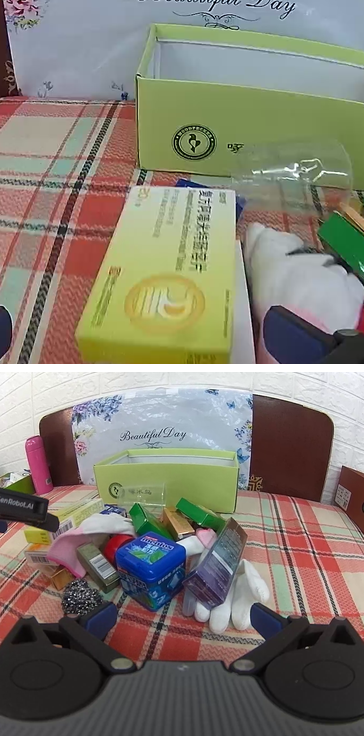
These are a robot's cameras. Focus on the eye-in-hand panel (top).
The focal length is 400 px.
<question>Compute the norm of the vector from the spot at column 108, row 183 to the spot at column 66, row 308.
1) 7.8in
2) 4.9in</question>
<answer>2</answer>
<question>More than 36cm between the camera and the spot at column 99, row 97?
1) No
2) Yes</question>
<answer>2</answer>
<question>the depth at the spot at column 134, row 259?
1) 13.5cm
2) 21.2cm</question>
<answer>1</answer>
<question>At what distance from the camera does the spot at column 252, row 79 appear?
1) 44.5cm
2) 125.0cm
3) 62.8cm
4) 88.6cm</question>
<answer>1</answer>
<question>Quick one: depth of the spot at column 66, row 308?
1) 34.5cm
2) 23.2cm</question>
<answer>2</answer>
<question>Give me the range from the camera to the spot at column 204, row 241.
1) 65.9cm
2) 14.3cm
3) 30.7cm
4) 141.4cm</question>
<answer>2</answer>
